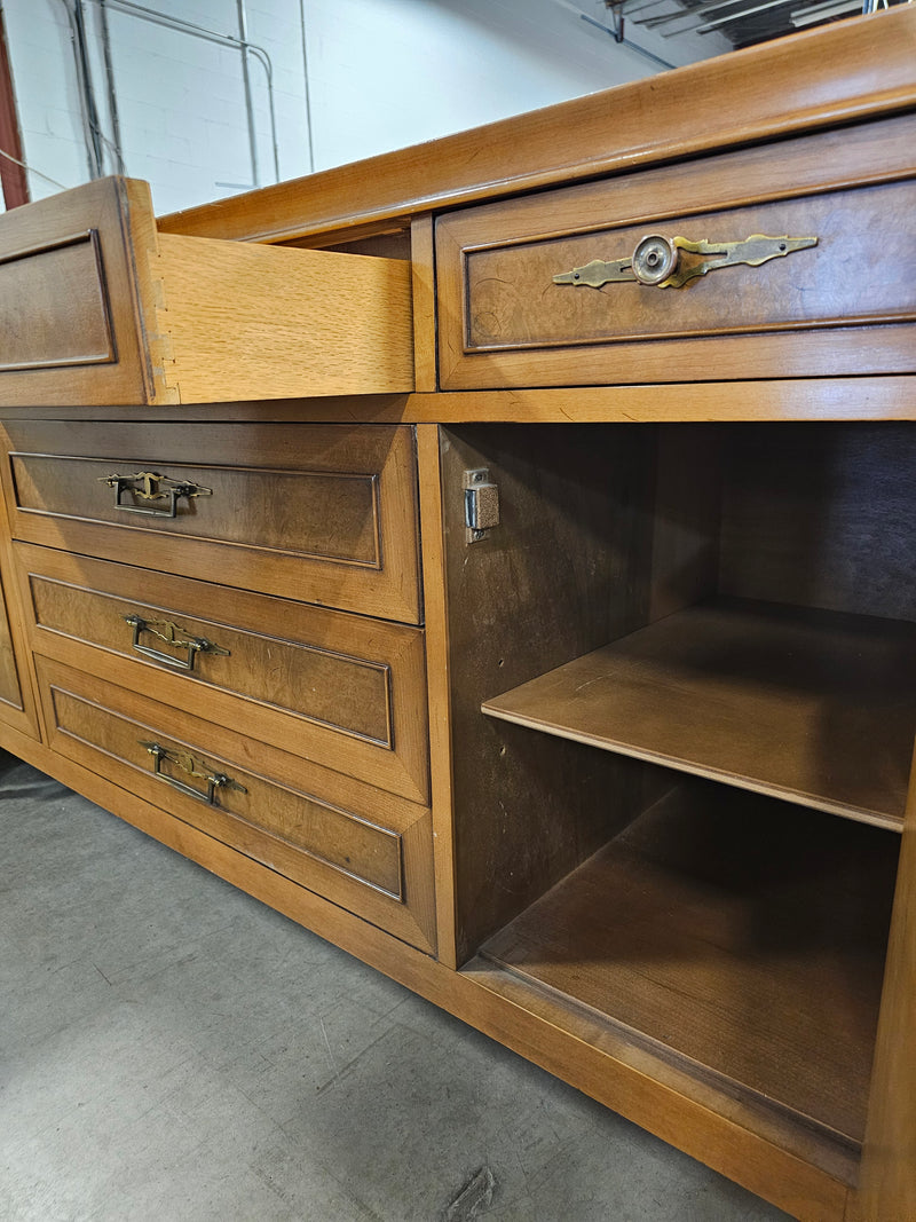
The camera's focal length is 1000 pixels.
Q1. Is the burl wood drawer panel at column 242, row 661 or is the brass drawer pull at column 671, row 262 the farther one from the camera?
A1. burl wood drawer panel

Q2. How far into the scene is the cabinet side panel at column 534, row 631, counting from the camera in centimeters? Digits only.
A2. 89.8

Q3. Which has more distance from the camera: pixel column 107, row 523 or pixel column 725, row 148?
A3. pixel column 107, row 523

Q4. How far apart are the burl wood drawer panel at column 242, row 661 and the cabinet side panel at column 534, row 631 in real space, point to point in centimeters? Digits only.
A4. 29.2

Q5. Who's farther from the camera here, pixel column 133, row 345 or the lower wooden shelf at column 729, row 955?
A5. lower wooden shelf at column 729, row 955

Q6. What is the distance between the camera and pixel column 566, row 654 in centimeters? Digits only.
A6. 94.4

